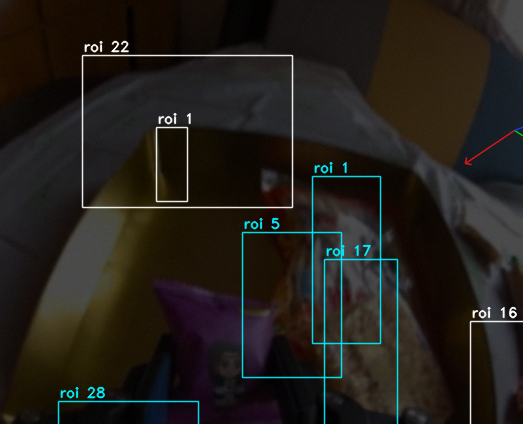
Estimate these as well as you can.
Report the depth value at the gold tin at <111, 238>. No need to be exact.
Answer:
0.20 metres.
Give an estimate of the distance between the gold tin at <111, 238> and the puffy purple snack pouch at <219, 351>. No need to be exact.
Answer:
0.15 metres.
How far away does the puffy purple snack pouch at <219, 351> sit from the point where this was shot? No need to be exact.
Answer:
0.09 metres.
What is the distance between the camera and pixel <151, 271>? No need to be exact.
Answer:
0.20 metres.
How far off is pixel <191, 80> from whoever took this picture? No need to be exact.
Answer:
0.50 metres.
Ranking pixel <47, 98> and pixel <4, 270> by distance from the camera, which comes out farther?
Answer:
Pixel <47, 98>.
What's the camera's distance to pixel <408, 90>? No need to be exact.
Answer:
0.80 metres.
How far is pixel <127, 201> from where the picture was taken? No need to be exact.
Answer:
0.23 metres.
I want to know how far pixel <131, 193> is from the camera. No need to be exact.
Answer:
0.23 metres.
